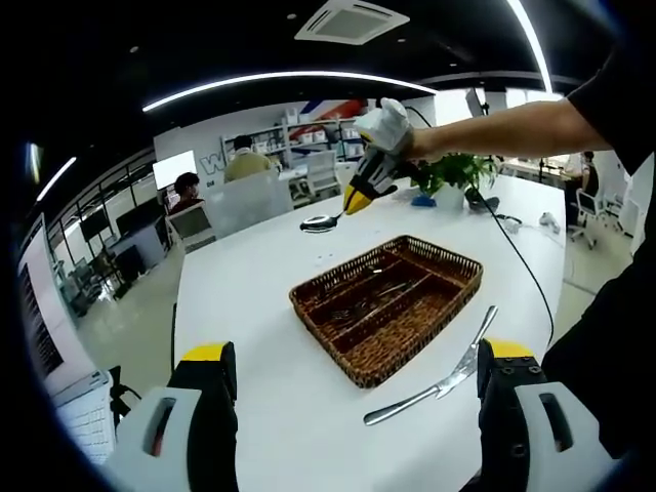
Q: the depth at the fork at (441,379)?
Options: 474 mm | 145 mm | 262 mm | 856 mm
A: 262 mm
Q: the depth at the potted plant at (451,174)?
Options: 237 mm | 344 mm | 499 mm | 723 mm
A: 723 mm
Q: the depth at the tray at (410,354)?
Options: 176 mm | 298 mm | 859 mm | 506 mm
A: 298 mm
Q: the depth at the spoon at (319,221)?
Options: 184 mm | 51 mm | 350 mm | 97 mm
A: 350 mm
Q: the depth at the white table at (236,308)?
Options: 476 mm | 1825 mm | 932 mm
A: 476 mm
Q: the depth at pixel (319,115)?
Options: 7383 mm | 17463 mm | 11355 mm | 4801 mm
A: 4801 mm
